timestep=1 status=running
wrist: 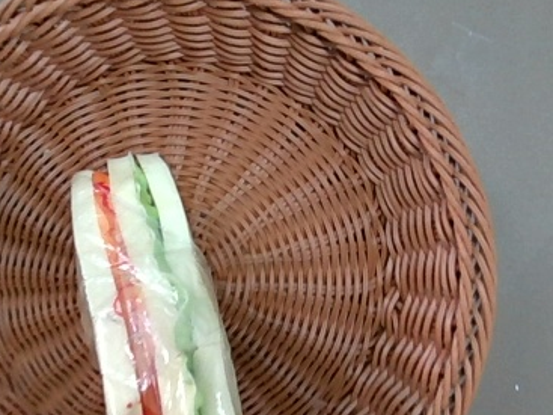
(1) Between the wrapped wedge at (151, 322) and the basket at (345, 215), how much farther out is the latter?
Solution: 87 millimetres
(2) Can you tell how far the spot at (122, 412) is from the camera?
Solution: 201 millimetres
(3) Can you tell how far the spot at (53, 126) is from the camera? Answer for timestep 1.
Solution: 295 millimetres
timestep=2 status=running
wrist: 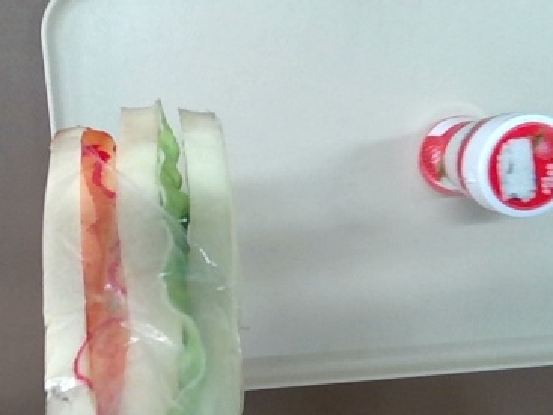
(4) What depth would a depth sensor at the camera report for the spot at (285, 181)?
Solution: 380 millimetres
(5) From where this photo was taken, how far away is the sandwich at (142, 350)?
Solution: 116 millimetres
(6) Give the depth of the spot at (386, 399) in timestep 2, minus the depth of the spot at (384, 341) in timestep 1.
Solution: 112 millimetres
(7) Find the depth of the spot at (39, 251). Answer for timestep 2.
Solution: 358 millimetres
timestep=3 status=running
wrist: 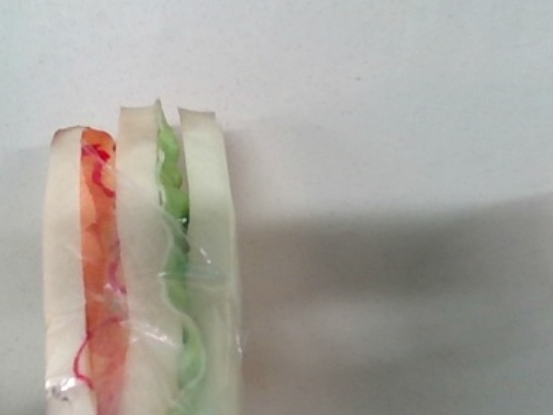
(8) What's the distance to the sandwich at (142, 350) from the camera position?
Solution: 119 millimetres
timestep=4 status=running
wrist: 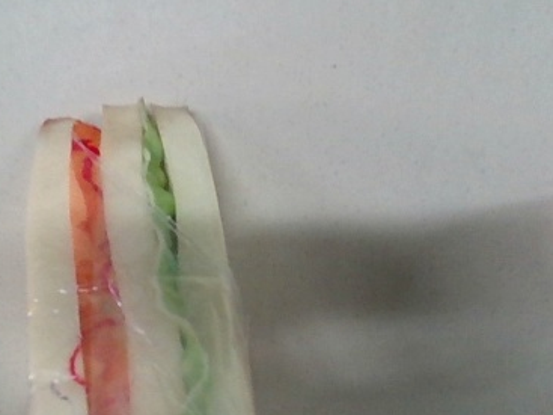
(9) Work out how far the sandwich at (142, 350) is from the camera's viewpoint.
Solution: 118 millimetres
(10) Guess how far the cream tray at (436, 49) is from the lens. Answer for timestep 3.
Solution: 210 millimetres
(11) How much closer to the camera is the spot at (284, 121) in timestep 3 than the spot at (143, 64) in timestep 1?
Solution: 92 millimetres
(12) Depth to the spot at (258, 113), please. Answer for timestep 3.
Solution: 204 millimetres
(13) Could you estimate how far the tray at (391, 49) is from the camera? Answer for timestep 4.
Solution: 185 millimetres
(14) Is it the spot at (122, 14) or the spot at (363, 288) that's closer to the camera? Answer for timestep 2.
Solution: The spot at (122, 14)
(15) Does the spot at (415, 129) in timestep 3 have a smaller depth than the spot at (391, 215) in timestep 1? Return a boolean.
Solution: True
